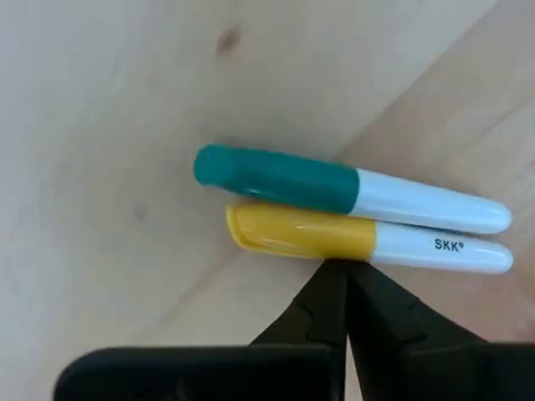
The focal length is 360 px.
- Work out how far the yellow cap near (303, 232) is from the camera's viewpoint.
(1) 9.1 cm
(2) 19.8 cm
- (1)
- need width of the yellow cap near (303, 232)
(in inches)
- 0.5 in
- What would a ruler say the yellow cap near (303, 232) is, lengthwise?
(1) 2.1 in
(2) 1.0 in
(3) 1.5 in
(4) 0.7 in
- (3)
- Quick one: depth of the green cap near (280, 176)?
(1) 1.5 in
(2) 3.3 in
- (2)
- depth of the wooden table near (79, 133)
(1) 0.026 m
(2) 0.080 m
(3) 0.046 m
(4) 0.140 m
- (2)
